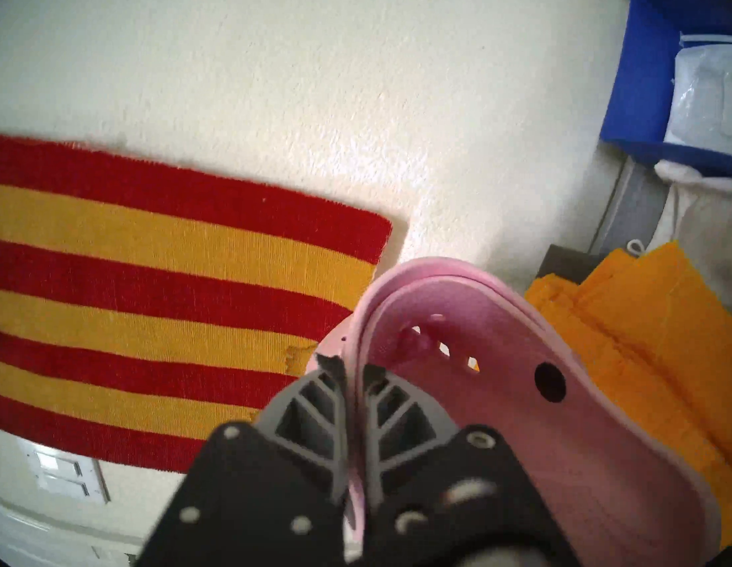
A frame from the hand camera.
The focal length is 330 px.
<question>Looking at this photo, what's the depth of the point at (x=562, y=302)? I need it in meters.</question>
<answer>0.234 m</answer>
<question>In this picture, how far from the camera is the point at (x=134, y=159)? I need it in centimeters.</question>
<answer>22.5 cm</answer>
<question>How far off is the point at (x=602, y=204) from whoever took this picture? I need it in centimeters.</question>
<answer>35.6 cm</answer>
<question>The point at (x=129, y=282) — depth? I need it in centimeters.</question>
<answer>26.4 cm</answer>
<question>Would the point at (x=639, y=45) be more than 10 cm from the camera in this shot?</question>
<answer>yes</answer>
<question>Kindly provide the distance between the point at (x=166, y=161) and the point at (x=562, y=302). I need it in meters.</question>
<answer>0.329 m</answer>
